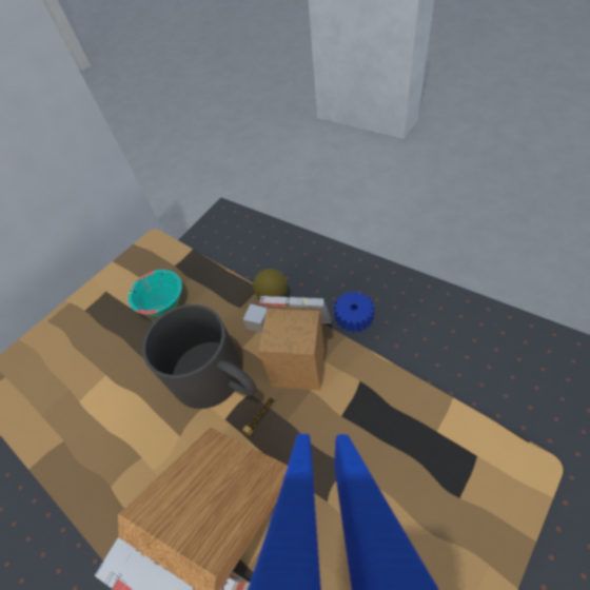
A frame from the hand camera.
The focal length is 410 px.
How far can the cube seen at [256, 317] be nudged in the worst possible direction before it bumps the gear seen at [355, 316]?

8 centimetres

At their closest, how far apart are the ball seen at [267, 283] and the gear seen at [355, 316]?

6 centimetres

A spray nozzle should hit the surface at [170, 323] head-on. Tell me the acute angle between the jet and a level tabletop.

0°

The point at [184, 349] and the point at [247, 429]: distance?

13 centimetres

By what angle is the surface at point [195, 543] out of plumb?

56°

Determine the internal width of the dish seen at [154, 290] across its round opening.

6 centimetres

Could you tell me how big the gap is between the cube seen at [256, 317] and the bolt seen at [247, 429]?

8 centimetres

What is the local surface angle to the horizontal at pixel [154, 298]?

1°

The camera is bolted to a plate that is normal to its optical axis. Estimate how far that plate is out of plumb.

54°

